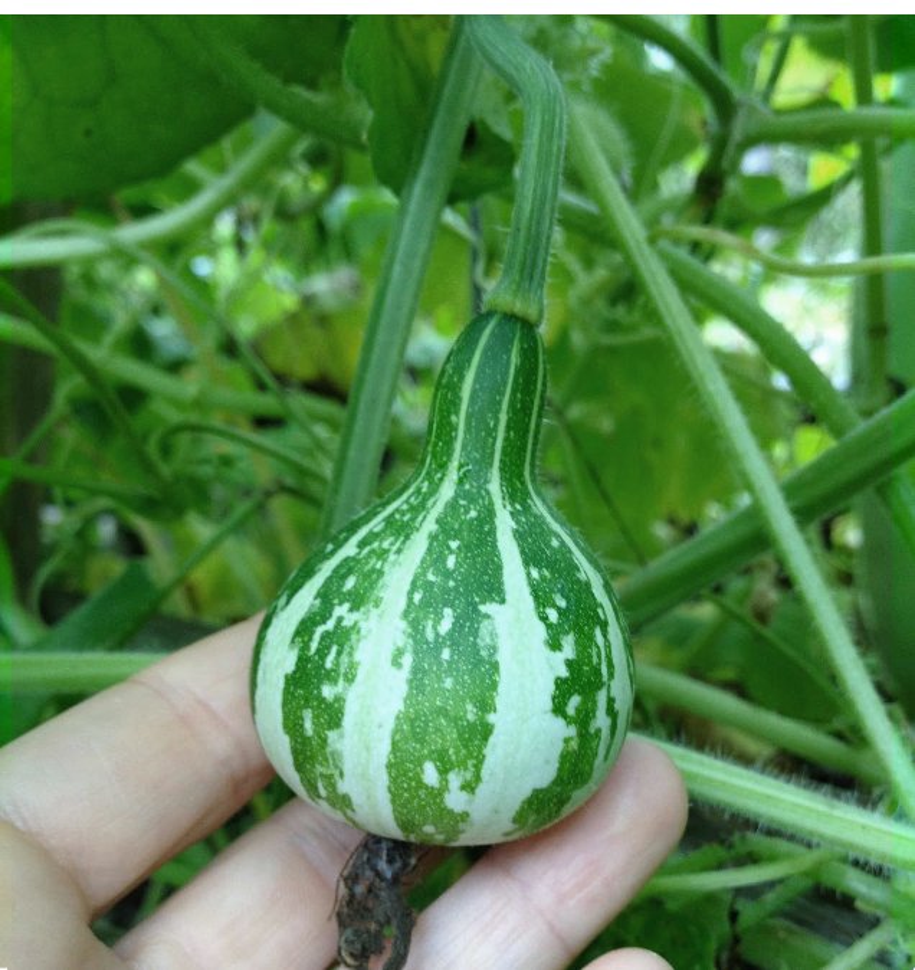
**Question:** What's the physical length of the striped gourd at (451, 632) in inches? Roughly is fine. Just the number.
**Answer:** 3

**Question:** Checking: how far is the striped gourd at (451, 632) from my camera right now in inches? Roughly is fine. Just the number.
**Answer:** 8

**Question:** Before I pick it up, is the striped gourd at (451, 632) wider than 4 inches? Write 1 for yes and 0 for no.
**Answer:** 0

